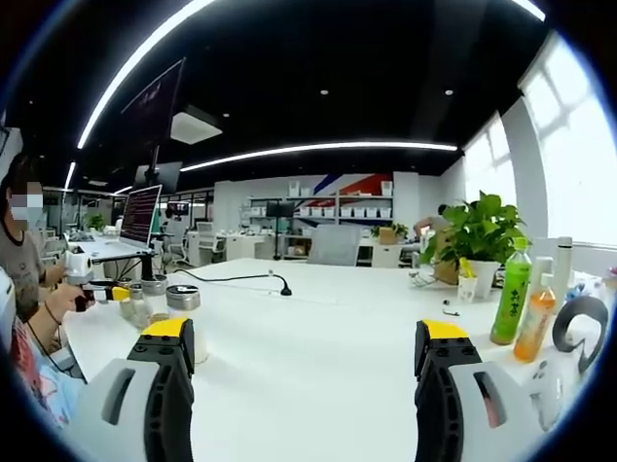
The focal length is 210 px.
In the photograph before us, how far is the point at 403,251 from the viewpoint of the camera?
284.0 cm

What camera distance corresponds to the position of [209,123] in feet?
8.447

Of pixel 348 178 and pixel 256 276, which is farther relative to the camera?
pixel 348 178

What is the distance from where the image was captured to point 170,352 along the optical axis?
0.199ft

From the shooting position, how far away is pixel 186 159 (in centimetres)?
411.6

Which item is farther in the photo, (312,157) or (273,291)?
(312,157)

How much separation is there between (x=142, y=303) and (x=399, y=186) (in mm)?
5488

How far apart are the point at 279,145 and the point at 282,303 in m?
3.941

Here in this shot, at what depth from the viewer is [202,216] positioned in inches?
209.45

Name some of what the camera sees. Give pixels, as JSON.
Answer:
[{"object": "green bottle", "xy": [511, 293]}]

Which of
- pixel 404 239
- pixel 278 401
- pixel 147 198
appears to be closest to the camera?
pixel 278 401

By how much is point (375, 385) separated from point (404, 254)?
10.003 feet

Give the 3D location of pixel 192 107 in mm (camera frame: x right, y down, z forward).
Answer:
(-1645, -1757, 2175)

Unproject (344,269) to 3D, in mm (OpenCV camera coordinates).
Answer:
(191, 204, 1052)

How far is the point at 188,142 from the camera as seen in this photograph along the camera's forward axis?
10.252 ft

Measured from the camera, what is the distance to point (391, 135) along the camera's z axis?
323.5 centimetres

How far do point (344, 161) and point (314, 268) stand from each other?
4.419m

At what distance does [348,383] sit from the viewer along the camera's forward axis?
0.228 meters
